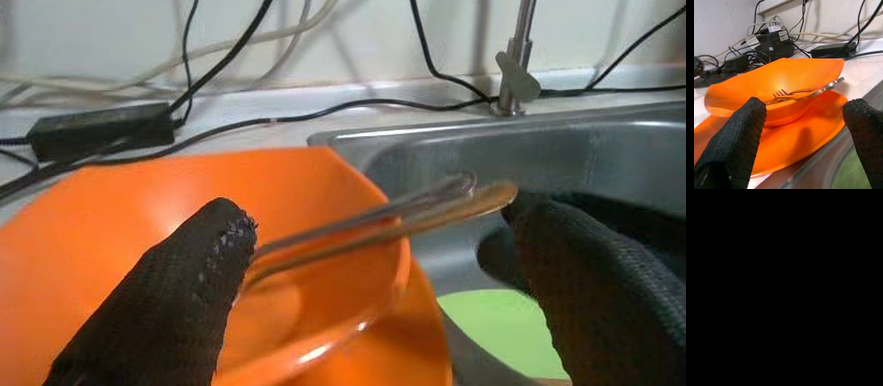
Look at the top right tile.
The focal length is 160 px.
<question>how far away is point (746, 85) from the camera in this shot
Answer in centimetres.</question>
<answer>29.1 cm</answer>
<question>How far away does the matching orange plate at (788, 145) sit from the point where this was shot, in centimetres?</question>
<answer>17.6 cm</answer>
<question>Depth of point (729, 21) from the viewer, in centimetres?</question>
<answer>70.5 cm</answer>
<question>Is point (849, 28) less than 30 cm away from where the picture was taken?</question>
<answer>no</answer>
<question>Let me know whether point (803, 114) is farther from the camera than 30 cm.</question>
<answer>no</answer>
